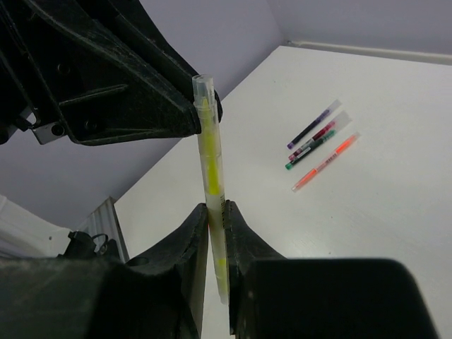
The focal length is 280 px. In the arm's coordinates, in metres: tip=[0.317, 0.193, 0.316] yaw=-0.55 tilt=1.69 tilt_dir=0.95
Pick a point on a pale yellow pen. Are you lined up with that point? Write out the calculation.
Pale yellow pen: pixel (210, 159)
Going straight down, the gripper lands: below the picture
Offset right in the picture ≈ 0.016 m
Offset up in the picture ≈ -0.003 m
Picture right, in the arm's axes = (cos(yaw), sin(yaw)) = (cos(-0.55), sin(-0.55)) = (0.853, -0.523)
Picture up, in the arm's axes = (-sin(yaw), cos(yaw)) = (0.523, 0.853)
Move = offset right × picture right + offset up × picture up = 0.016 × (0.853, -0.523) + (-0.003) × (0.523, 0.853) = (0.012, -0.011) m
Target = tip + move = (0.317, 0.193) + (0.012, -0.011) = (0.329, 0.182) m
Distance to move = √(0.012² + (-0.011)²) = 0.016 m
Lined up (within 0.02 m)? 0.016 < 0.02, so yes
